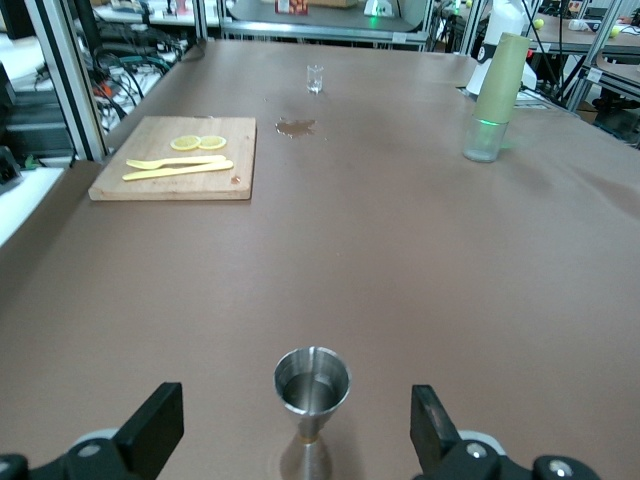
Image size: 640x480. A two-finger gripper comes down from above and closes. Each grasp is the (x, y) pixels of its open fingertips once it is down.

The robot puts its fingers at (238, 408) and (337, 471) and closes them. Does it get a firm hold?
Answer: No

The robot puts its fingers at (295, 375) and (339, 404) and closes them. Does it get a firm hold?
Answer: No

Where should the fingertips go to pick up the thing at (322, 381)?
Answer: [[257, 383], [366, 398]]

